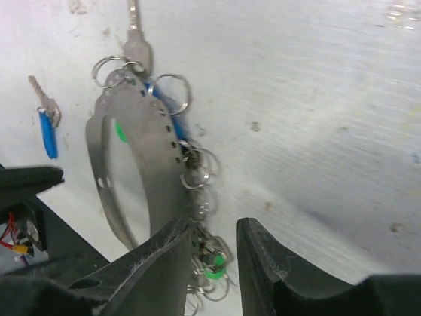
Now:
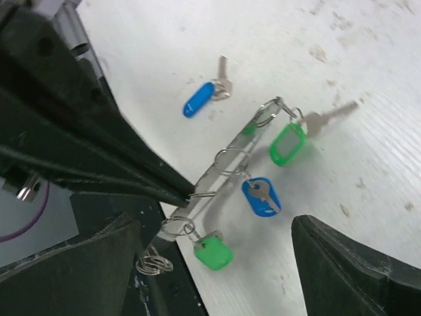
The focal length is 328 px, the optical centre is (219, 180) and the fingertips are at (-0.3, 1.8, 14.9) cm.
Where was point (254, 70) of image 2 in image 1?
[55, 71]
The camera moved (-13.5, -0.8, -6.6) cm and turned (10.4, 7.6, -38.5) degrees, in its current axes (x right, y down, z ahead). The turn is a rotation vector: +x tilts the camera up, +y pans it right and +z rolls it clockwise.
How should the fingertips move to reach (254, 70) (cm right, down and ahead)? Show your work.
In image 1: (55, 71)
Lens distortion: small
With the camera's turn undone = (55, 71) rotated by (-10.4, -7.6, 38.5) degrees = (100, 36)
Parallax in x = 100 - 254 = -154 px
Pixels from centre = 100 - 219 = -119 px
Depth = (focal length · move right - pixels from centre · move ahead) / parallax = (328 · (-13.5) - (-119) · (-6.6)) / (-154) = (-4428 - 785.4) / (-154) = -5213.4 / (-154) = 33.9 cm
Right of the camera = (x - centre x) · depth / focal length = (254 - 219) · 33.9 / 328 = 3.6 cm
Down from the camera = (y - centre y) · depth / focal length = (70 - 180) · 33.9 / 328 = -11.4 cm
From the fingertips = (right, down, depth) - fingertips = (3.6, -11.4, 33.9) - (-0.3, 1.8, 14.9) = (3.9, -13.2, 19.0) cm
If I closed now, would that point be between the fingertips? no
